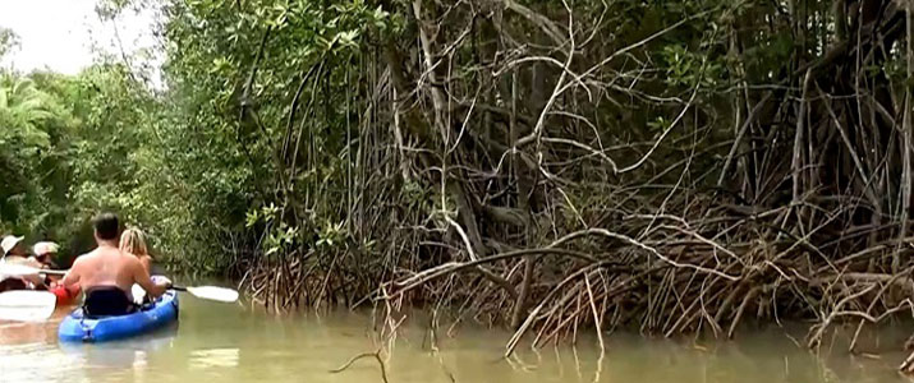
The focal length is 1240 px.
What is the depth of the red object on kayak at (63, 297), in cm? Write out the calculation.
Endpoints: (49, 290), (80, 290)
Physical size: about 21.5 cm
Size in pixels = 80 - 49 = 31 px
Depth = focal length * physical size / size in pixels = 1240 * 21.5 / 31 = 860.0 cm
